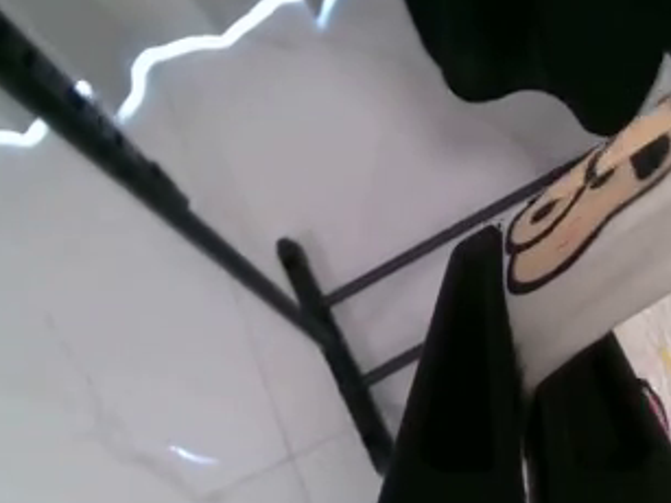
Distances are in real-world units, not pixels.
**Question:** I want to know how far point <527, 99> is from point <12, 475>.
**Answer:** 1.003 meters

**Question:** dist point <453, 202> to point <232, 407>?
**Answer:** 0.462 meters

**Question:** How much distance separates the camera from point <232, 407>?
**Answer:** 1.092 meters

